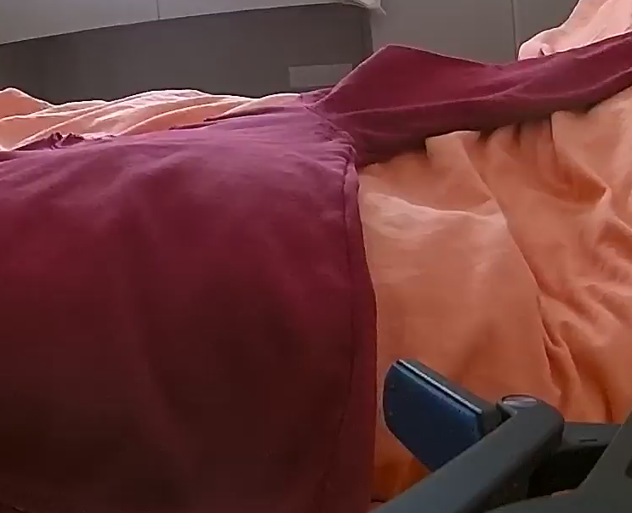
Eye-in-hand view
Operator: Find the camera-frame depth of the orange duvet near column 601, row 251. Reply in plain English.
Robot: Close to 12.0 inches.
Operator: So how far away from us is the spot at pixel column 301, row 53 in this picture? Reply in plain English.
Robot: Somewhere near 92.4 inches.
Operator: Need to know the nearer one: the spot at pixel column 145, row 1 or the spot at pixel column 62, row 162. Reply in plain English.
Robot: Going with the spot at pixel column 62, row 162.
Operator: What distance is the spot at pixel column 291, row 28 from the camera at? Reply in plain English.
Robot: 90.7 inches from the camera.
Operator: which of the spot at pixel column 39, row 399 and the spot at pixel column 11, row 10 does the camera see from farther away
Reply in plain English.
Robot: Farther: the spot at pixel column 11, row 10
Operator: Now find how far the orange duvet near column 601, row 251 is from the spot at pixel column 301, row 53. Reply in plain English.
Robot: About 86.3 inches apart.
